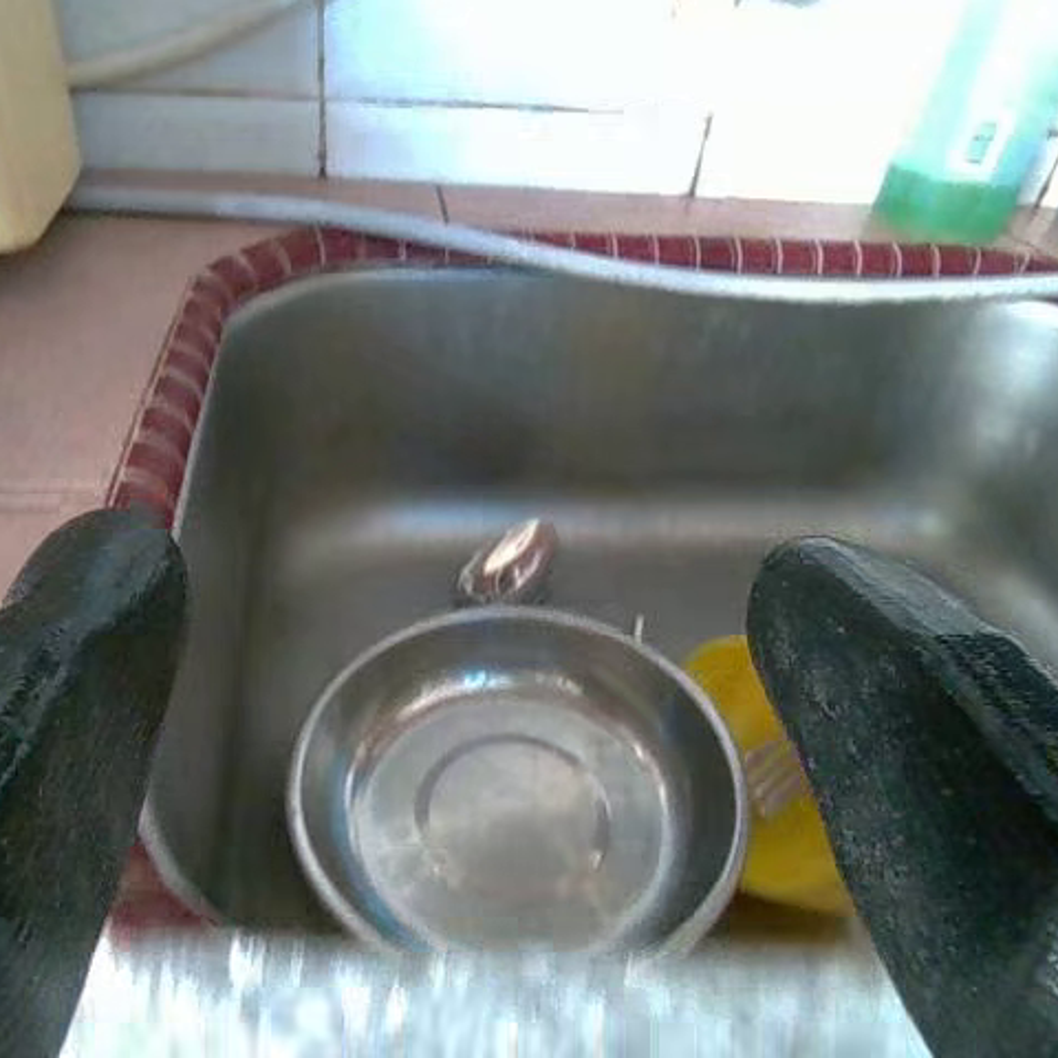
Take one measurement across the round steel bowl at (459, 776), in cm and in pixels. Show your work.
True span ≈ 16.7 cm
Opposite edges: (292, 774), (741, 780)
Span in the image = √((741 - 292)² + (780 - 774)²) = 449 px
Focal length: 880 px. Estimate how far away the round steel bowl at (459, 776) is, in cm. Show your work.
Distance from the camera = focal length · true span / span in the image = 880 · 16.7 / 449 = 32.7 cm
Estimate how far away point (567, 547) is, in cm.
46.1
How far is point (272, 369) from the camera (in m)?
0.37
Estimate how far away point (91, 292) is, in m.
0.32
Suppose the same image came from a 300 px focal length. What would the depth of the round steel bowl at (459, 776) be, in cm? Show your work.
Distance from the camera = focal length · true span / span in the image = 300 · 16.7 / 449 = 11.2 cm
